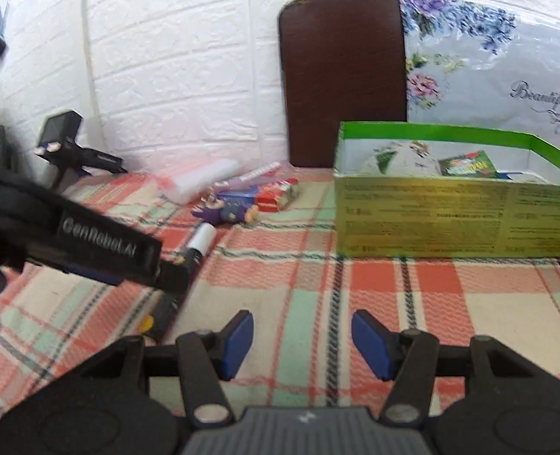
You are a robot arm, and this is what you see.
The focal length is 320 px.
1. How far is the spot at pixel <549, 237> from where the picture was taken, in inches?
7.8
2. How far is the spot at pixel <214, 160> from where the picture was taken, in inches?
16.3
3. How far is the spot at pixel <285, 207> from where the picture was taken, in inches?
13.3
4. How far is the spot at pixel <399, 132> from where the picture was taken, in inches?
14.9
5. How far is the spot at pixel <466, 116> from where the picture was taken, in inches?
14.4
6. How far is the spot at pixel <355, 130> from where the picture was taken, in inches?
15.2
